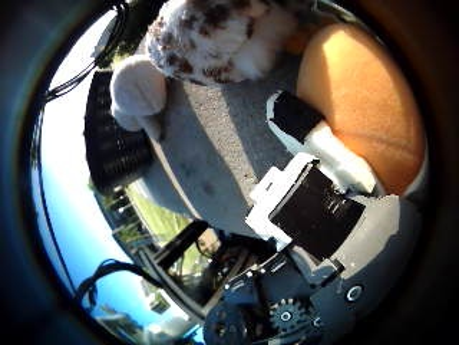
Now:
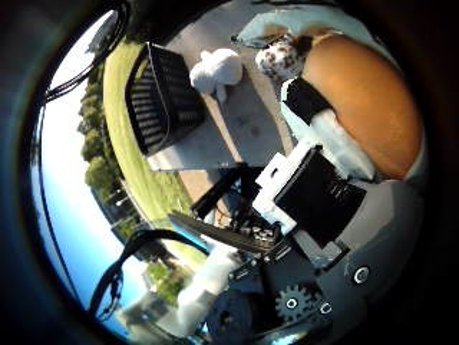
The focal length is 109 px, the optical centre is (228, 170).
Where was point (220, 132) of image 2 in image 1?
[170, 178]
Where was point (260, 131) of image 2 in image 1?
[214, 189]
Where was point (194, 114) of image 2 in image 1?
[130, 158]
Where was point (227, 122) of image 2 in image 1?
[173, 168]
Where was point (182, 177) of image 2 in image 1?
hidden
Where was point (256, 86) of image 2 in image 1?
[194, 108]
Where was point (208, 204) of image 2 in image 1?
[174, 254]
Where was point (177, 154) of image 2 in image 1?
[147, 187]
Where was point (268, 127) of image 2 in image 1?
[226, 186]
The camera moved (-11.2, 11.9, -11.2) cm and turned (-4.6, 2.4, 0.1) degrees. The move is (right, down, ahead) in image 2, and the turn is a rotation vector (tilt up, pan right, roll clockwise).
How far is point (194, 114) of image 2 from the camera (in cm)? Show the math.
Same point in image 1: (130, 158)
Lens distortion: too large to triangulate
Depth ≈ 27.6 cm
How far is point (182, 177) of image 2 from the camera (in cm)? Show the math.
Same point in image 1: hidden, so can't triangulate
Depth ≈ 158.7 cm
